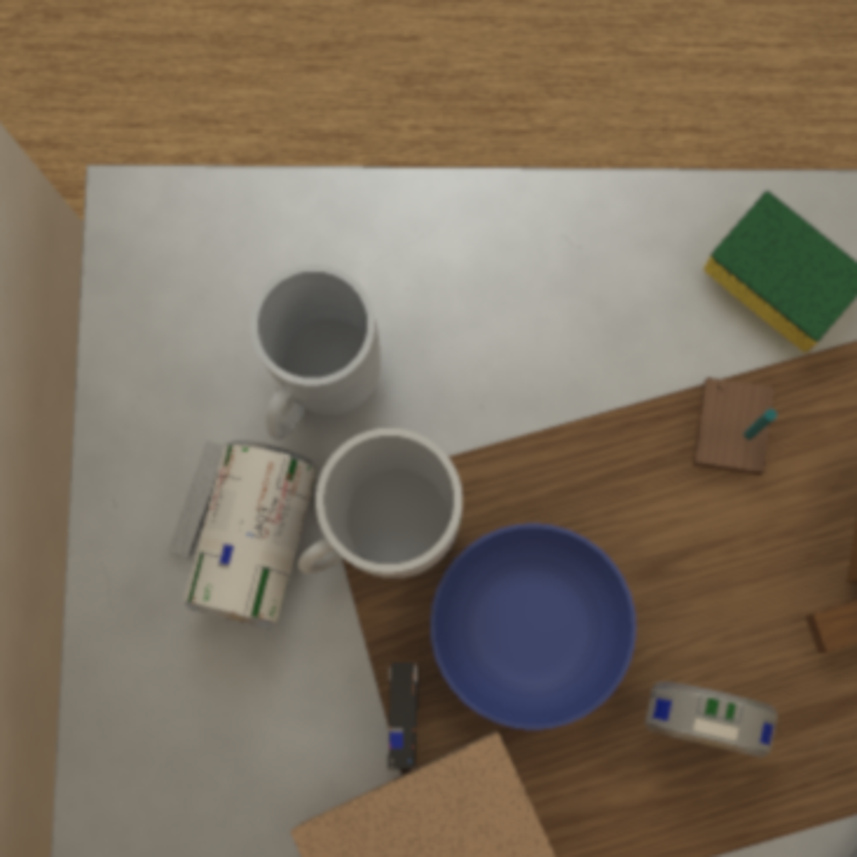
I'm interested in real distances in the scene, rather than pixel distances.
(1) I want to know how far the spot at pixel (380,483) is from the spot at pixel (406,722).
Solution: 17.4cm
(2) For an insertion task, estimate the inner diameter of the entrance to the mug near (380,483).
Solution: 8.5cm
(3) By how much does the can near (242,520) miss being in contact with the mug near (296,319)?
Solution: 0.7cm
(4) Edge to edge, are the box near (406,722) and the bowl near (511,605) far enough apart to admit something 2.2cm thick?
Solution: no
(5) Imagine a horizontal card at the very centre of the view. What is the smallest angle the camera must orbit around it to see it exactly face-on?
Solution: 12°
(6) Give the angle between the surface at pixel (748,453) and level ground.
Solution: 0°
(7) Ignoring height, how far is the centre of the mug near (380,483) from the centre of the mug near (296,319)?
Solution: 12.8cm
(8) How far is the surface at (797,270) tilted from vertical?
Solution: 90°
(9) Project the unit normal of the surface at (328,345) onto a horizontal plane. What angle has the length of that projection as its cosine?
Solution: 90°
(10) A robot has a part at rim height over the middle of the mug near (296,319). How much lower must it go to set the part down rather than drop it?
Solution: 9.8cm
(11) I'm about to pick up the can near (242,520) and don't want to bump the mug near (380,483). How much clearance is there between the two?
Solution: 1.2cm
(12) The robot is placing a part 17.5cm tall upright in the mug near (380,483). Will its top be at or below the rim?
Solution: no
